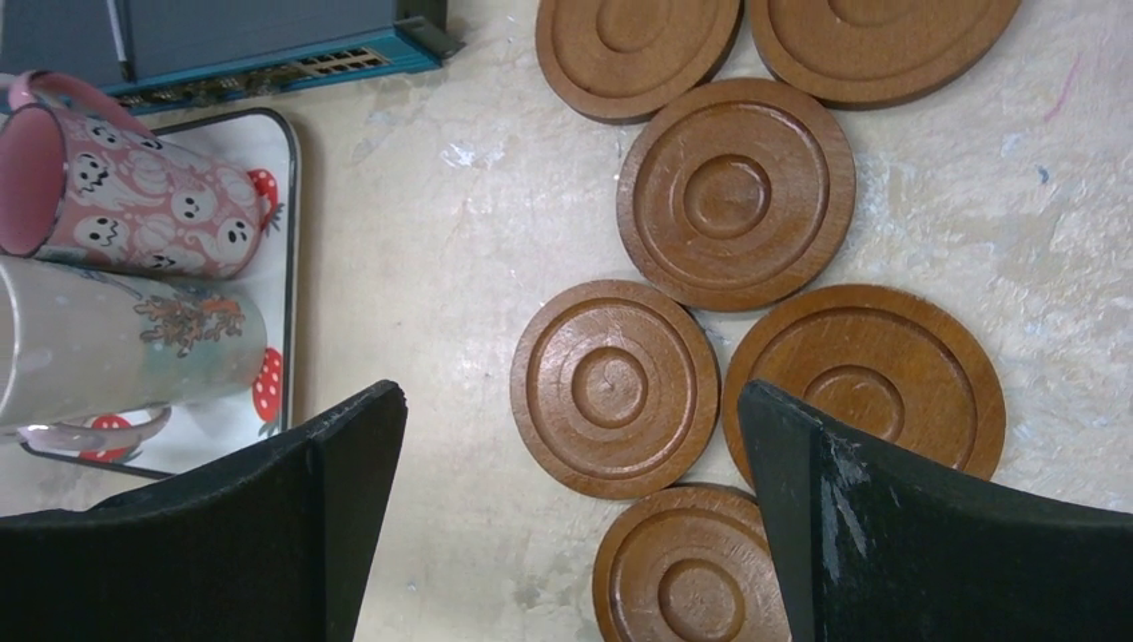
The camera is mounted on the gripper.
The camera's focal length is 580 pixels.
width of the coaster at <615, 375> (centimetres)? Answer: Something like 10.9 cm.
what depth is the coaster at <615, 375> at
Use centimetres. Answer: About 29.3 cm from the camera.
